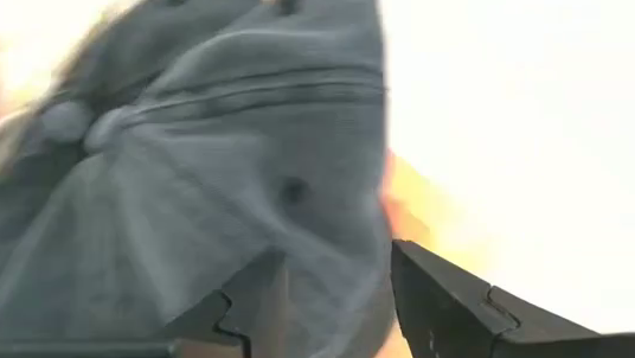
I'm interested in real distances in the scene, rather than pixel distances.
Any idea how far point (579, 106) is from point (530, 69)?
about 0.043 m
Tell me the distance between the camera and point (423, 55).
about 0.281 m
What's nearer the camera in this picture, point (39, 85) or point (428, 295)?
point (428, 295)
